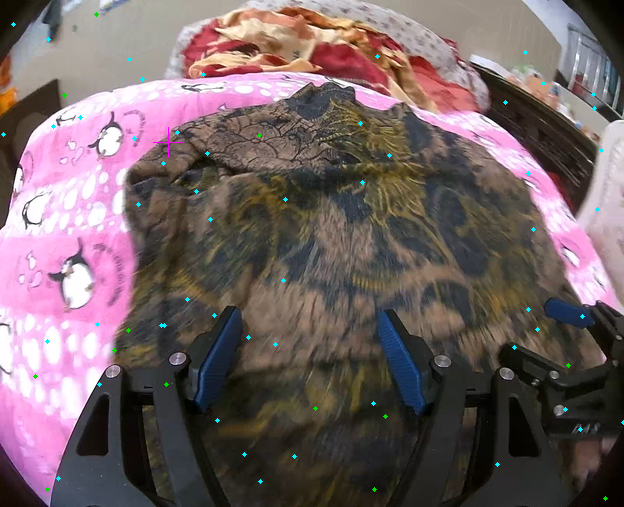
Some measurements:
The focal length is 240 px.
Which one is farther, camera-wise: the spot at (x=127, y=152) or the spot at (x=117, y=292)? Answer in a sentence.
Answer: Between the spot at (x=127, y=152) and the spot at (x=117, y=292), the greater distance from the camera belongs to the spot at (x=127, y=152).
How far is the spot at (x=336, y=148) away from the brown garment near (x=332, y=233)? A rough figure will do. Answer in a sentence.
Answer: The spot at (x=336, y=148) and the brown garment near (x=332, y=233) sit about 0.07m from each other.
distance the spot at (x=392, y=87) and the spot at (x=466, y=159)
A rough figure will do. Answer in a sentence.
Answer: The distance separating the spot at (x=392, y=87) and the spot at (x=466, y=159) is roughly 0.54m.
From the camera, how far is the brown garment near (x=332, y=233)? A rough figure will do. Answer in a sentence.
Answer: Seen from the camera, the brown garment near (x=332, y=233) lies at a depth of 0.14m.
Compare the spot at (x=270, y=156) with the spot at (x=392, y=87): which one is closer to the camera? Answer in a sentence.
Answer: The spot at (x=270, y=156) and the spot at (x=392, y=87) differ in depth, and the closer of them is the spot at (x=270, y=156).
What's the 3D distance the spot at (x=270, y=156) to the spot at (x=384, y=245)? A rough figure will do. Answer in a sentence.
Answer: The direct distance between the spot at (x=270, y=156) and the spot at (x=384, y=245) works out to 0.11m.
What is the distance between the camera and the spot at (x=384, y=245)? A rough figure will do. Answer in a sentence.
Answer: The spot at (x=384, y=245) sits 0.14m from the camera.
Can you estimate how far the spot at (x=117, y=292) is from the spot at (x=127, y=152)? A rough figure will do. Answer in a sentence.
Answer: The Euclidean distance from the spot at (x=127, y=152) to the spot at (x=117, y=292) measures 0.12m.
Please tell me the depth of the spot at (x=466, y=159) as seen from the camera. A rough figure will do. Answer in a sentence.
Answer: The spot at (x=466, y=159) lies at roughly 0.21m from the camera.
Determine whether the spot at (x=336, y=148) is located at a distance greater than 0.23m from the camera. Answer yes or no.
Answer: no
